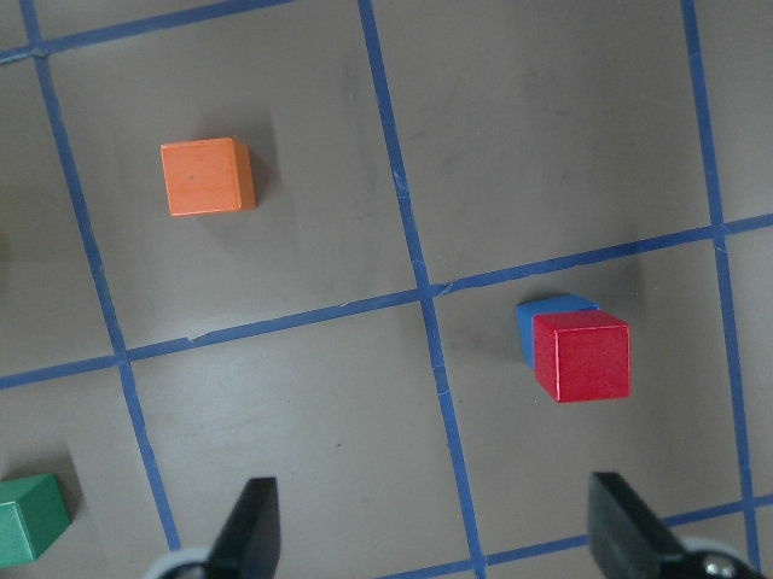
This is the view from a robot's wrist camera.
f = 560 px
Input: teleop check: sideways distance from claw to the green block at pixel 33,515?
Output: 28.1 centimetres to the left
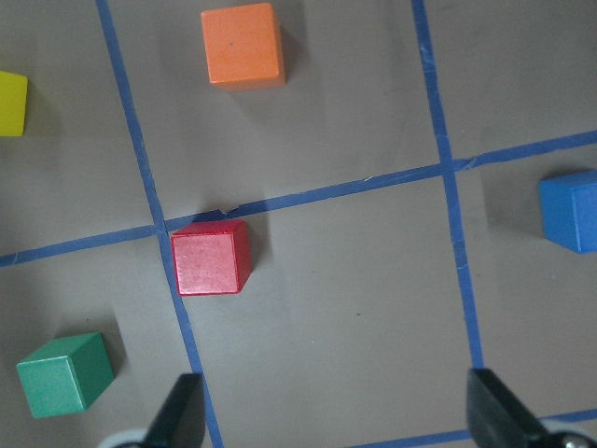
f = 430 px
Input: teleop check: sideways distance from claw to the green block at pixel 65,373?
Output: 20.0 centimetres to the left
